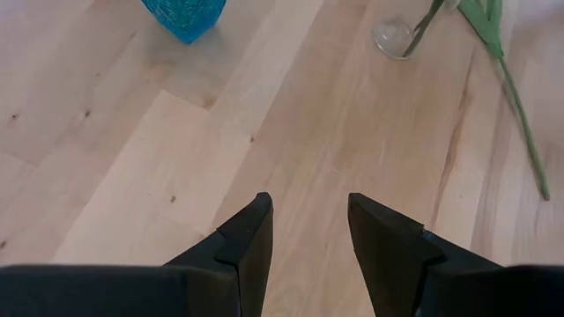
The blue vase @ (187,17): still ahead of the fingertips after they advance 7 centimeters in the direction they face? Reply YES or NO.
YES
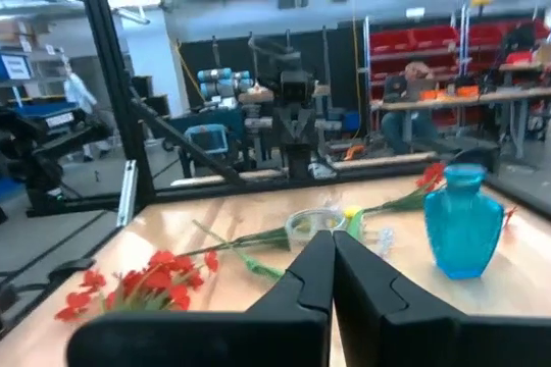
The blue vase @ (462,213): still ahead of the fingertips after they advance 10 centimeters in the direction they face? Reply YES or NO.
YES
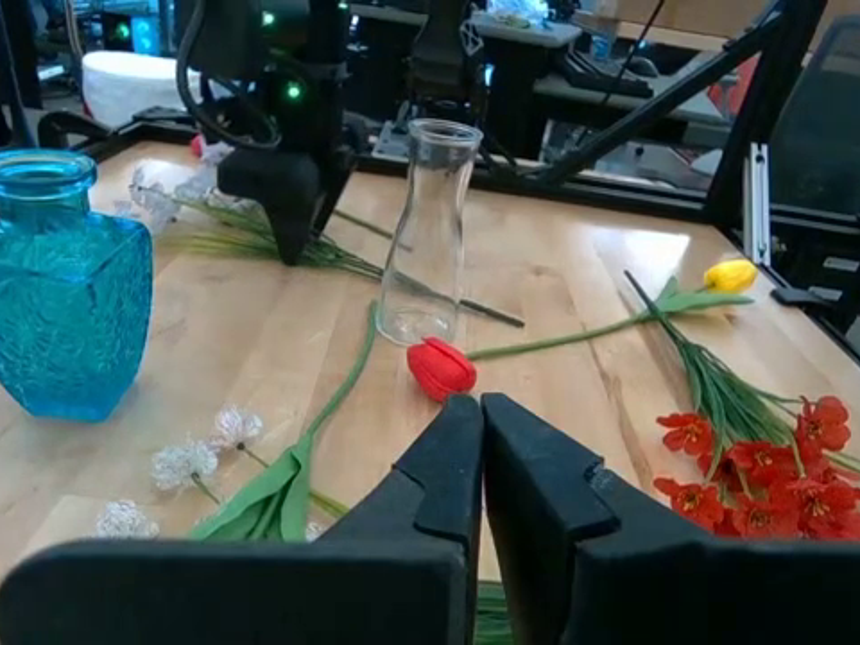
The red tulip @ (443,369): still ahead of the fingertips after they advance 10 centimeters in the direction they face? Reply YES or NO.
YES
